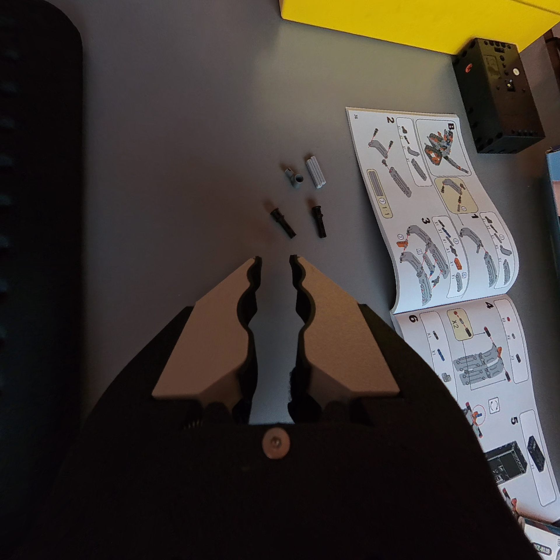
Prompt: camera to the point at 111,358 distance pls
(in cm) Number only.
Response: 13.5

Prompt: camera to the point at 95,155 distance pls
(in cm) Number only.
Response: 15.0

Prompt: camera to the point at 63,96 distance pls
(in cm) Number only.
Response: 13.9

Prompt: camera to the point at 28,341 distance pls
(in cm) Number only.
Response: 11.2

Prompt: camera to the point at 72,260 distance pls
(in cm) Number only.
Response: 13.0

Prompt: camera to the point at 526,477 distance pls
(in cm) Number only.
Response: 18.8

